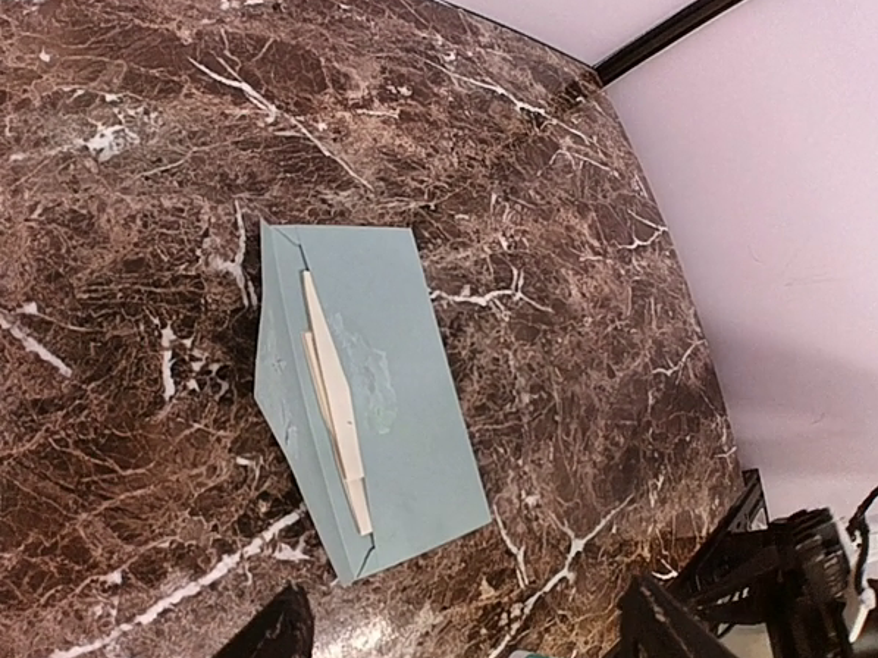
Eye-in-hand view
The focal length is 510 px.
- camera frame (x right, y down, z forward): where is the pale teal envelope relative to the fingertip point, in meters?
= (-0.025, 0.030, 0.218)
